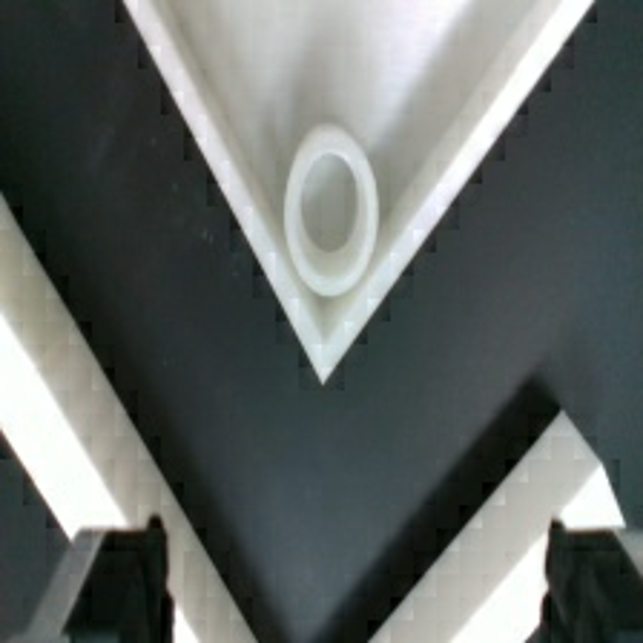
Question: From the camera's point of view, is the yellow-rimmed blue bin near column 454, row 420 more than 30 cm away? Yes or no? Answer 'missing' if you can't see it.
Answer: missing

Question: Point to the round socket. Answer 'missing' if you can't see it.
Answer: column 331, row 216

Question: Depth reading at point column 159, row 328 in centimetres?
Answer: 18.7 cm

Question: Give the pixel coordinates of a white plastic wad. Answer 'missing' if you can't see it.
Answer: missing

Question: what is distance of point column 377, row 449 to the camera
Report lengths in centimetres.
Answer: 20.1 cm

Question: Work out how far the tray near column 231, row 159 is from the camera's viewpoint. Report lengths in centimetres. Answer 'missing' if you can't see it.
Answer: 15.4 cm

